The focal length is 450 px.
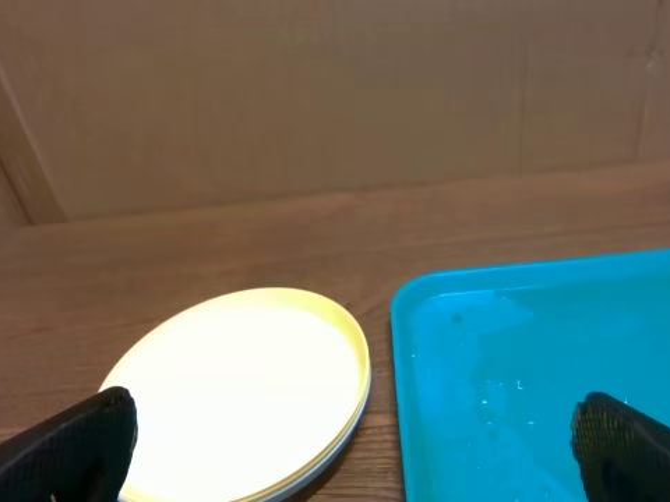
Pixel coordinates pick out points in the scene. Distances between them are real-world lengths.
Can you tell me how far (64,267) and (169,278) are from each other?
160 millimetres

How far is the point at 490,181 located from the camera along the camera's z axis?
0.568 meters

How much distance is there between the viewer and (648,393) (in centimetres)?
26.7

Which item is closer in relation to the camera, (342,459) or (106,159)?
(342,459)

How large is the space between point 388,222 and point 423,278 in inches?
5.74

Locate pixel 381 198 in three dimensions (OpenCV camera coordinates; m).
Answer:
(0.060, -0.067, 0.577)

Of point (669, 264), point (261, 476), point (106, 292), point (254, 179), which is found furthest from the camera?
point (254, 179)

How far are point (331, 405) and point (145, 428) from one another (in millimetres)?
128

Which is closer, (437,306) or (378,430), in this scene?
(378,430)

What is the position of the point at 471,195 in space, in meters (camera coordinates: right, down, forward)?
(0.166, -0.067, 0.545)

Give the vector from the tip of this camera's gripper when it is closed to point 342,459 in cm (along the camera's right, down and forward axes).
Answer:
(0.1, 9.0, 17.4)

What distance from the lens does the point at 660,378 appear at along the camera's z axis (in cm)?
27.5

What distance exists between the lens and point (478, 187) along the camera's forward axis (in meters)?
0.562

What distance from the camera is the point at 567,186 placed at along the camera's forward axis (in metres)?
0.527

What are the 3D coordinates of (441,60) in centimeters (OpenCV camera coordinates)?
(12.6, -22.4, 52.7)

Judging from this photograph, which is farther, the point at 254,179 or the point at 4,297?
the point at 254,179

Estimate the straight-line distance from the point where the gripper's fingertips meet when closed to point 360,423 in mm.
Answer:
209

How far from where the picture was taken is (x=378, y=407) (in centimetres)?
29.7

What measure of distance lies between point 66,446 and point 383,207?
50.0 cm

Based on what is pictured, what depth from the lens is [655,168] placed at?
529 millimetres

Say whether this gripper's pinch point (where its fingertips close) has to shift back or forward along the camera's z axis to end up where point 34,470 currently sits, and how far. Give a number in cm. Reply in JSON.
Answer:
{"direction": "back", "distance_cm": 2.7}

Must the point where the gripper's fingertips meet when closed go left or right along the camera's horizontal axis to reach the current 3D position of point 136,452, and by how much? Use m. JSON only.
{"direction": "left", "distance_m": 0.130}

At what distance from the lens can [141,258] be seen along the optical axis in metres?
0.540

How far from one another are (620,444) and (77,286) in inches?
21.24

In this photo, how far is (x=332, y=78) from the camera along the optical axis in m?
0.549

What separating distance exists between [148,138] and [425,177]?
371 millimetres

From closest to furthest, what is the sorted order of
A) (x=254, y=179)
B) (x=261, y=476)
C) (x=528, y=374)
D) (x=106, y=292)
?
(x=261, y=476)
(x=528, y=374)
(x=106, y=292)
(x=254, y=179)
